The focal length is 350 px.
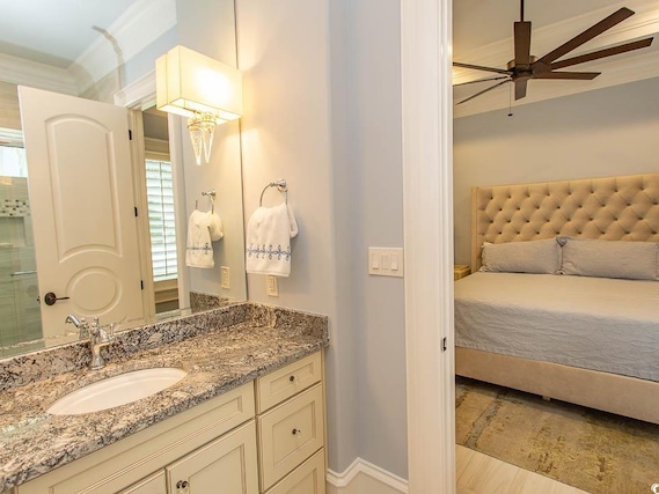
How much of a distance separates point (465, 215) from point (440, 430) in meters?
3.50

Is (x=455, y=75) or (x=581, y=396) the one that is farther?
(x=455, y=75)

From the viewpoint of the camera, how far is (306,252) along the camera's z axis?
149cm

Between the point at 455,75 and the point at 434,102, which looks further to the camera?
the point at 455,75

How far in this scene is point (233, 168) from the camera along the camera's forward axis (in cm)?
170

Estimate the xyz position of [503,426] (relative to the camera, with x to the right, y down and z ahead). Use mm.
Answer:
(1087, 1123, 2175)

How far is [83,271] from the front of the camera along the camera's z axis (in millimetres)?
1280

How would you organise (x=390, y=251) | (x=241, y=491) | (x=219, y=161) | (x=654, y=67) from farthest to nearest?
(x=654, y=67) → (x=219, y=161) → (x=390, y=251) → (x=241, y=491)

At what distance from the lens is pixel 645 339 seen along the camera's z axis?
78.1 inches

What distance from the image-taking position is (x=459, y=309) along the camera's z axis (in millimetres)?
2647

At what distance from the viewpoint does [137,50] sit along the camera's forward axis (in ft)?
4.64

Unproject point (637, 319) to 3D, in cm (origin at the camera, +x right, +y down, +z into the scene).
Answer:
(179, 42, 203)

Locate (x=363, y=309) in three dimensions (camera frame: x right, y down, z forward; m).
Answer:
(0.14, 0.27, 1.48)

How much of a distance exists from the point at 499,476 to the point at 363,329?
44.6 inches

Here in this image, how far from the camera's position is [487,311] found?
8.30ft

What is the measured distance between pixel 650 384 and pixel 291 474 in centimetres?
206

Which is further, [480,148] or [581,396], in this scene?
[480,148]

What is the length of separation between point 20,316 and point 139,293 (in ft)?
1.26

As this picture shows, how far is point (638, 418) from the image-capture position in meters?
2.01

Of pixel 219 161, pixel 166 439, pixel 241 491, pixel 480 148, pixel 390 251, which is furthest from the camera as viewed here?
pixel 480 148

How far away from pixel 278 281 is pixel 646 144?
3.76 meters

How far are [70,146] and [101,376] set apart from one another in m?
0.81

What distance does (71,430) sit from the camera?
0.80 m
